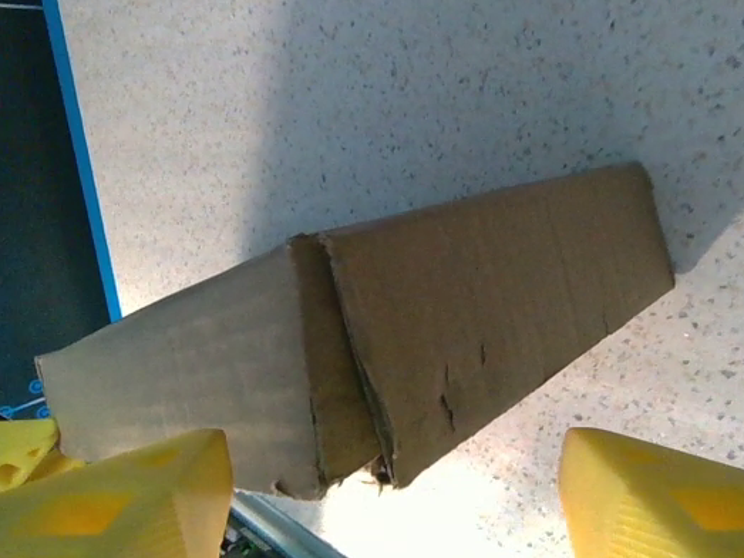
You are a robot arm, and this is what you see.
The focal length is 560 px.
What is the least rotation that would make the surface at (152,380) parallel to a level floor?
About 7°.
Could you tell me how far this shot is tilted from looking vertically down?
About 48°.
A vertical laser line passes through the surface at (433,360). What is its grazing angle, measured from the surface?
About 1°.
